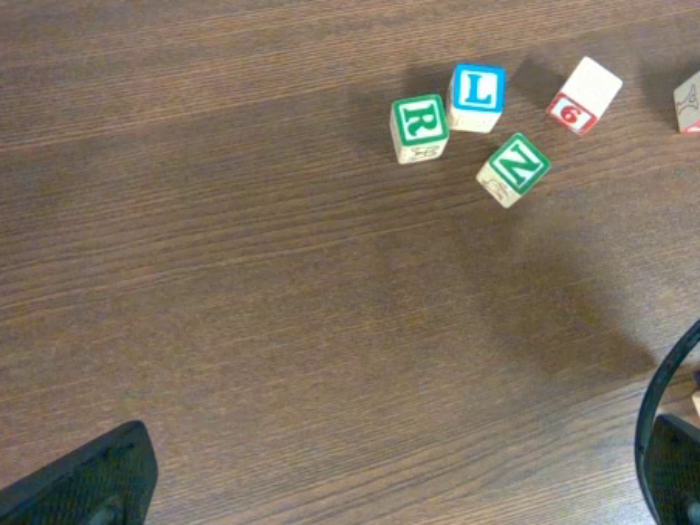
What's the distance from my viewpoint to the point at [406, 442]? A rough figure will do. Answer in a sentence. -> Its depth is about 30 centimeters.
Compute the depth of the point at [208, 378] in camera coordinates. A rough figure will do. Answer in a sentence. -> The depth is 32 centimeters.
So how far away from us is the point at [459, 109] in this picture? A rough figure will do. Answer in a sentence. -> It's 30 centimeters away.
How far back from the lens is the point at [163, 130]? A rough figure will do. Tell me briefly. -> Roughly 34 centimeters from the viewpoint.
